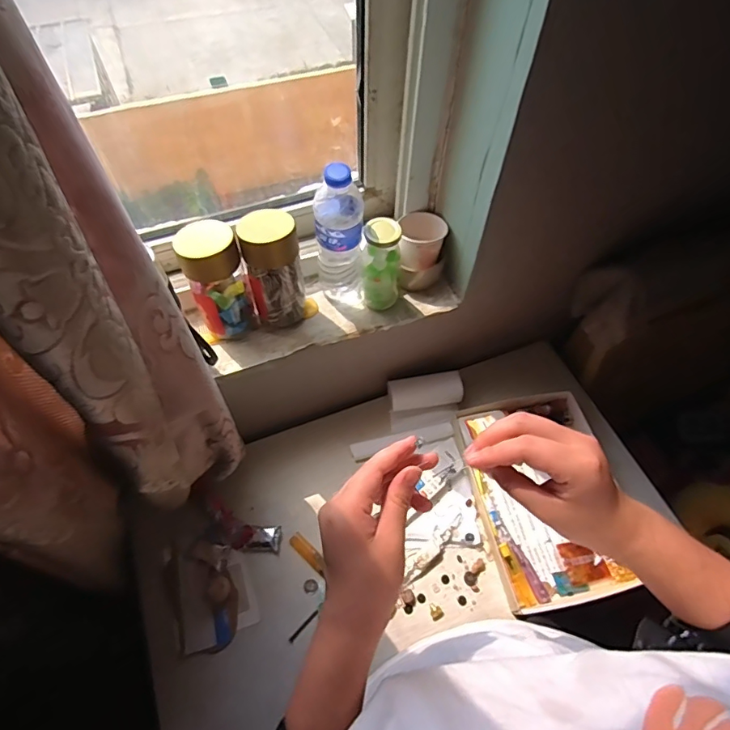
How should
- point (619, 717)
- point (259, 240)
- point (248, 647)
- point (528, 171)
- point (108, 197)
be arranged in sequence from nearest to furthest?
point (619, 717)
point (108, 197)
point (259, 240)
point (248, 647)
point (528, 171)

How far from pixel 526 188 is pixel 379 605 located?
27.29 inches

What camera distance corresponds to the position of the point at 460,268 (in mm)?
700

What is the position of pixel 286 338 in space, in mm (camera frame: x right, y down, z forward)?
(-111, -37, 676)

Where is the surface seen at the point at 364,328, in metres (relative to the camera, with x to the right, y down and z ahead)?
(-0.001, -0.053, 0.693)

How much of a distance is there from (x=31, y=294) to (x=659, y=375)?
3.904ft

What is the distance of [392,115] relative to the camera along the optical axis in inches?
24.82

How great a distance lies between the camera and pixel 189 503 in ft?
2.369

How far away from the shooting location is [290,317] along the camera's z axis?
2.221ft

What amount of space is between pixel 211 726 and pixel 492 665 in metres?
0.443

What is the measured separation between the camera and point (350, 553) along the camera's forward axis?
32.0 cm

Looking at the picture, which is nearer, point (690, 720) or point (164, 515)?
point (690, 720)

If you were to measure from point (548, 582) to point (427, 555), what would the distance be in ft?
0.585

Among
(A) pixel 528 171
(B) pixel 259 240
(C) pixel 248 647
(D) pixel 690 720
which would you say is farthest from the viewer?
(A) pixel 528 171

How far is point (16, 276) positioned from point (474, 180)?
50.3 centimetres

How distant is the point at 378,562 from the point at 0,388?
1.197 ft

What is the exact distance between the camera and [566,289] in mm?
822

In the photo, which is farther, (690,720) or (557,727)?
(557,727)

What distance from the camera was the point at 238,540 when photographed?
0.711 m

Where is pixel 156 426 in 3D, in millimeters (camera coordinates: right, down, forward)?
(-195, 57, 449)

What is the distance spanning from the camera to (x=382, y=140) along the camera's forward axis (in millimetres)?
657

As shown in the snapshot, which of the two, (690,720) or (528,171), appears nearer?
(690,720)

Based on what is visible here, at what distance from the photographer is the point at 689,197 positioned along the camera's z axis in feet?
2.998
